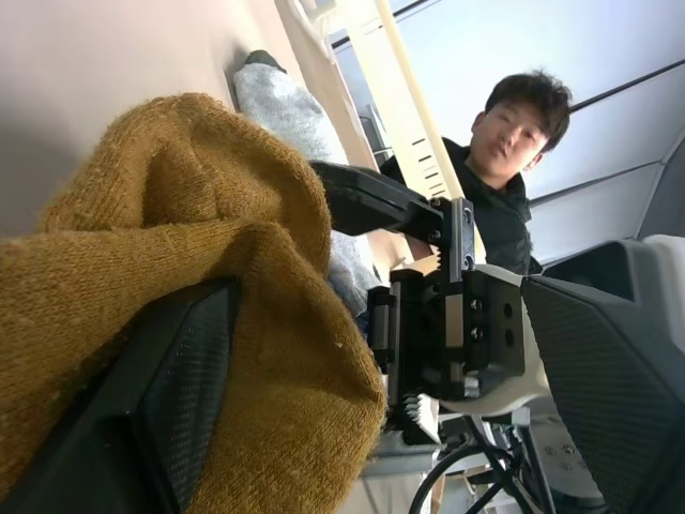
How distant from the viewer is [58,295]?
0.186ft

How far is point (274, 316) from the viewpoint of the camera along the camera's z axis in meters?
0.108

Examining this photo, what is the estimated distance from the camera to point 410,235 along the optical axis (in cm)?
17.5

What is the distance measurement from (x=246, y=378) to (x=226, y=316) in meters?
0.020

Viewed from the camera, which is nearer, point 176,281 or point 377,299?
point 176,281

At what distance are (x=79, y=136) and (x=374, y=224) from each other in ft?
0.332

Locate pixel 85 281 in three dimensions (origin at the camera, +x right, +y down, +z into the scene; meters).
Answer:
(-0.037, 0.003, 0.060)

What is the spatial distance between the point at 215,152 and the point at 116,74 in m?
0.072

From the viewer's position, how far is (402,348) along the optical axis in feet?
0.559

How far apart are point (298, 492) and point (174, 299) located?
4.3 cm

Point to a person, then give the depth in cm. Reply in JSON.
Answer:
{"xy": [514, 140], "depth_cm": 94.1}

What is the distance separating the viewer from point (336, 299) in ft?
0.341

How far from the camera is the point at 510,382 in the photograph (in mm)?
154

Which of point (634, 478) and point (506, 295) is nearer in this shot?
point (634, 478)

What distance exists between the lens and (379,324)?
0.576ft

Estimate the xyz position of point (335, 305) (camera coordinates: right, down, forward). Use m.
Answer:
(-0.002, 0.011, 0.102)

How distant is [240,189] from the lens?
9.6 centimetres

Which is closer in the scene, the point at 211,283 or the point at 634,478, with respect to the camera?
the point at 634,478
